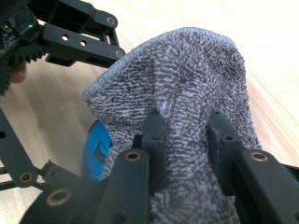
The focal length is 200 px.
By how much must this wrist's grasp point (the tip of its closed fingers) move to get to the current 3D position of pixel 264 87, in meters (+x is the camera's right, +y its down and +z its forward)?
(0.082, -0.027, 0.057)

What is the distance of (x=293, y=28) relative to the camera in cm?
19.7

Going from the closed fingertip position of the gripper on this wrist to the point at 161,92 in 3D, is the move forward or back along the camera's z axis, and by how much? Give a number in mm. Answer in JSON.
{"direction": "back", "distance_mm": 22}

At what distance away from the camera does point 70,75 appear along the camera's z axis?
185 mm

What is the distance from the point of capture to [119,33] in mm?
205

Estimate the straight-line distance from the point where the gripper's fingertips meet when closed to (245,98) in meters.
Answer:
0.041

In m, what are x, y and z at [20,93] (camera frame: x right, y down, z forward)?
(-0.109, -0.016, 0.180)

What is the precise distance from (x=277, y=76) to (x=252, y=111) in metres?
0.046

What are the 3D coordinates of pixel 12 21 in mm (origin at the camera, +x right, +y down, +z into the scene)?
(-64, -42, 100)

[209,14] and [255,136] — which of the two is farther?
[209,14]

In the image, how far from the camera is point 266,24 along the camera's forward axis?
0.201 meters

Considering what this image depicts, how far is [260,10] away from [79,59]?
7.81 inches

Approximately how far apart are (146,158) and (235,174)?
3.2 cm

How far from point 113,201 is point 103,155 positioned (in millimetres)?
80

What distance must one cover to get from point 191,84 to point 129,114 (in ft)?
0.107

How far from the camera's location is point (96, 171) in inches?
4.88

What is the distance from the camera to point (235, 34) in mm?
197

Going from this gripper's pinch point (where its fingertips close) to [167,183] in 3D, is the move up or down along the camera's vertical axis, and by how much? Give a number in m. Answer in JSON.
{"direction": "down", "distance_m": 0.019}

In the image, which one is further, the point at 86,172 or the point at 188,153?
the point at 86,172

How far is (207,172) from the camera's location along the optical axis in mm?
73

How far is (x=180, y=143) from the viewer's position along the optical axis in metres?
0.079

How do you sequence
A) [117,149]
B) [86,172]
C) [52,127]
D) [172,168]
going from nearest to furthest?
1. [172,168]
2. [117,149]
3. [86,172]
4. [52,127]

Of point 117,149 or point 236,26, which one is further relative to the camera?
point 236,26

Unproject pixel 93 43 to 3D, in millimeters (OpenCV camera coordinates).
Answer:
(-34, -41, 124)

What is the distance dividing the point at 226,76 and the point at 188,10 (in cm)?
14.3

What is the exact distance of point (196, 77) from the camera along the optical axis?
91mm

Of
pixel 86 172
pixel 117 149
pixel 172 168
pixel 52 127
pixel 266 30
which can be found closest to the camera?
pixel 172 168
